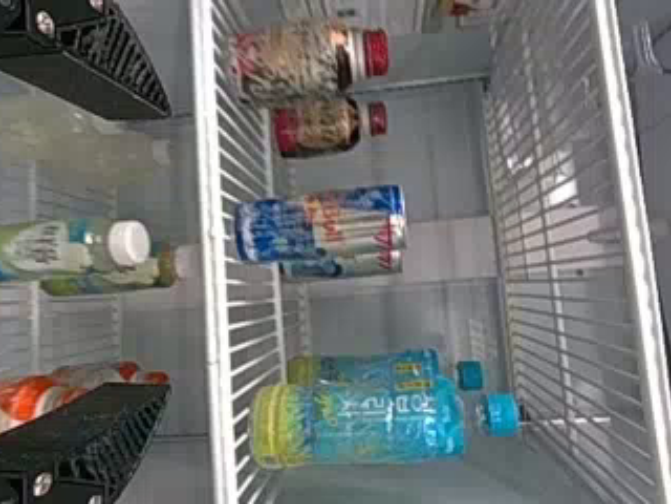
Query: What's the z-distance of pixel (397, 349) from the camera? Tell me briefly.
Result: 0.647 metres or so.
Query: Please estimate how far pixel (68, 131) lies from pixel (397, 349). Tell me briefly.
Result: Around 0.478 metres, point to point.
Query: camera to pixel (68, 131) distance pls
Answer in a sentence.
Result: I'd estimate 0.433 metres.
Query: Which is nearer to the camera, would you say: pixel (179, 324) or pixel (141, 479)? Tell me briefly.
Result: Looks like pixel (141, 479).
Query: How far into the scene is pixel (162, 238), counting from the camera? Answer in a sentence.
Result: It's 0.675 metres away.
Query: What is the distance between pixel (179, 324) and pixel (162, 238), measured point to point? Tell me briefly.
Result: ~0.130 metres
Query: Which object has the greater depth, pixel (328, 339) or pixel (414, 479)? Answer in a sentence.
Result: Pixel (328, 339) is more distant.
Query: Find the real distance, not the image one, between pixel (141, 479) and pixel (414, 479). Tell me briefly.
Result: ~0.294 metres
